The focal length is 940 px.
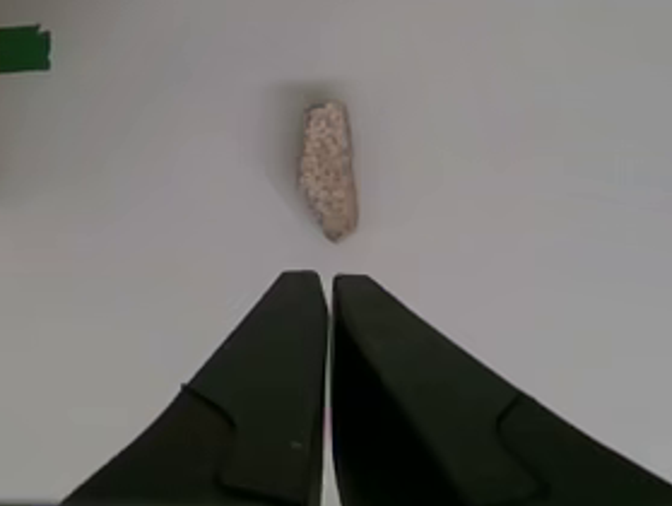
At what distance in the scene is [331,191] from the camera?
0.46m

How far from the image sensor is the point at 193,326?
1.572 feet

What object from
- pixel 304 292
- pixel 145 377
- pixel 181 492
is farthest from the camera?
pixel 145 377

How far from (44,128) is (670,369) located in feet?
1.12

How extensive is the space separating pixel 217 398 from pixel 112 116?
1.427 feet

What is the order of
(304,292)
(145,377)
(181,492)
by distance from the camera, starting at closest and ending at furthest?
(181,492)
(304,292)
(145,377)

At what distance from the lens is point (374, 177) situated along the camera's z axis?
1.614ft

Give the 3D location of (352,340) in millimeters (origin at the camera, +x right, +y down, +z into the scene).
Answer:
(1, 8, 89)

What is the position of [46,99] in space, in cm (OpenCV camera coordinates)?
(-15.5, -8.1, 48.5)

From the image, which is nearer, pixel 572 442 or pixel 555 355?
pixel 572 442

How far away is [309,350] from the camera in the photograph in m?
0.08

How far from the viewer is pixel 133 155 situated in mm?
486

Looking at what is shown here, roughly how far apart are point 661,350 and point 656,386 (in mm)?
18

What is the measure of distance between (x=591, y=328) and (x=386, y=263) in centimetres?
10.7

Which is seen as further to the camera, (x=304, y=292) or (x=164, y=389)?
(x=164, y=389)

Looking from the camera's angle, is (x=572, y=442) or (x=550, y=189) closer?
(x=572, y=442)

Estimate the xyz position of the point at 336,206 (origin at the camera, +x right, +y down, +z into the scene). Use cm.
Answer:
(0.0, -2.3, 46.1)

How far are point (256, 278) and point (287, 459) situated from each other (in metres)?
0.42

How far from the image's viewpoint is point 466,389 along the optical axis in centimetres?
7.8

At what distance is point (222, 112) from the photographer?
1.610 feet

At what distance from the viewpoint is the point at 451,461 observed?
0.07 meters

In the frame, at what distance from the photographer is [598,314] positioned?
0.49 meters

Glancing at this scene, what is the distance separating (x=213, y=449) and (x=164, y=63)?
449mm
